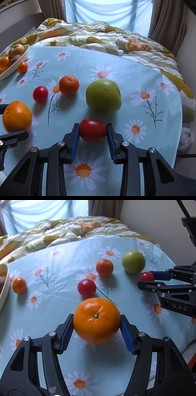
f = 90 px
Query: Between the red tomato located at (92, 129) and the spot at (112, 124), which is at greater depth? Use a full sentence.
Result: Out of the red tomato located at (92, 129) and the spot at (112, 124), the one further from the camera is the spot at (112, 124).
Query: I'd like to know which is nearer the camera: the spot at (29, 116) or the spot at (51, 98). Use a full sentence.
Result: Of the spot at (29, 116) and the spot at (51, 98), the camera is closer to the spot at (29, 116).
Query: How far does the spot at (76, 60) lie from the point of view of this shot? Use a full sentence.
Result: Looking through the camera, the spot at (76, 60) is about 22.3 cm away.
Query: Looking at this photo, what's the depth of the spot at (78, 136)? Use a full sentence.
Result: In camera coordinates, the spot at (78, 136) has a depth of 9.8 cm.
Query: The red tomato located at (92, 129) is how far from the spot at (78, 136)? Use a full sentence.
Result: The distance separating the spot at (78, 136) and the red tomato located at (92, 129) is roughly 1.9 cm.
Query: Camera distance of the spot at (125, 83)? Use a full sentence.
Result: Along the camera's viewing axis, the spot at (125, 83) is 18.4 cm out.
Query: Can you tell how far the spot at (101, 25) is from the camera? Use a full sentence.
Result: In camera coordinates, the spot at (101, 25) has a depth of 85.4 cm.
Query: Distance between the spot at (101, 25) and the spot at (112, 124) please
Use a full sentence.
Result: The spot at (101, 25) and the spot at (112, 124) sit about 116.1 cm from each other.
